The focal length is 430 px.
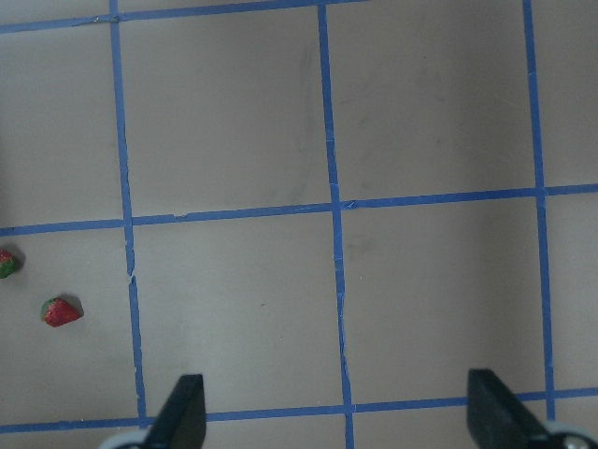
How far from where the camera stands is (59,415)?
1.692ft

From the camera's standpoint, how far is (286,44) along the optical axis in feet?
1.63

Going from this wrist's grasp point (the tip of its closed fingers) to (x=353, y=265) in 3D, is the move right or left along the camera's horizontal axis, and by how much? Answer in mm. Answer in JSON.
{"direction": "right", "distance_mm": 50}

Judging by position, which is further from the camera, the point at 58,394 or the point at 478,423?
the point at 58,394

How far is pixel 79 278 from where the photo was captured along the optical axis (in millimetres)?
509

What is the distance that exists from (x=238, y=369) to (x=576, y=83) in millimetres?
509

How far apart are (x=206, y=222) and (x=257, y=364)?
6.96 inches

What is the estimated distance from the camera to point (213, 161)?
0.50 m

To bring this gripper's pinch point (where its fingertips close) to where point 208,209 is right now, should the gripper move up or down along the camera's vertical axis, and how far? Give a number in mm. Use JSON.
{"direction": "up", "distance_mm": 78}

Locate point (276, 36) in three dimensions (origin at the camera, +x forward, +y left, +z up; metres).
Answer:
(0.495, 0.028, 0.216)

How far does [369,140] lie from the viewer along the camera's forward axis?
498 millimetres

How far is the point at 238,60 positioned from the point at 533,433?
1.560 feet

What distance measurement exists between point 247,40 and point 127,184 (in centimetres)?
21.6

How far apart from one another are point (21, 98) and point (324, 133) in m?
0.36

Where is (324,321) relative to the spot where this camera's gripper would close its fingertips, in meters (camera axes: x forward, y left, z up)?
(0.346, -0.016, -0.053)

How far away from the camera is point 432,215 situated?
500 mm

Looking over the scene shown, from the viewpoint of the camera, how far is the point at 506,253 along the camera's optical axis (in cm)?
50.1

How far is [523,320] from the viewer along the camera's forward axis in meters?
0.50

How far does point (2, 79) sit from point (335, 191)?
40.9 cm

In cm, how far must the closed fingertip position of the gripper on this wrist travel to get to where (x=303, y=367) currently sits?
36.5

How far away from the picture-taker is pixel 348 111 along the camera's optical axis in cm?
49.7

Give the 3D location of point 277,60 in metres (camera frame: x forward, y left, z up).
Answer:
(0.496, 0.027, 0.190)

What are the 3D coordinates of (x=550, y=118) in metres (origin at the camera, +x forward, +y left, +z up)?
(0.494, -0.286, 0.123)

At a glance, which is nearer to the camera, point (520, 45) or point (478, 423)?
point (478, 423)

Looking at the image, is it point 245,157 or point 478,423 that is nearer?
point 478,423
